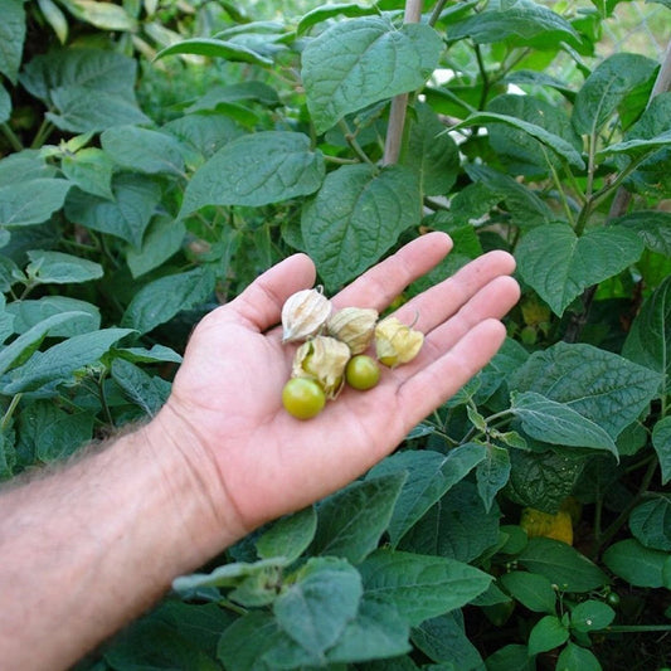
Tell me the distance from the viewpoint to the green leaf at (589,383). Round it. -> 67 cm
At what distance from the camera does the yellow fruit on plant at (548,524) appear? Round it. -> 72 cm
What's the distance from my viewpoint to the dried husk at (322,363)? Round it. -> 61 cm
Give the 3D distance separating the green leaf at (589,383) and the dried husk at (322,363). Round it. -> 16 cm
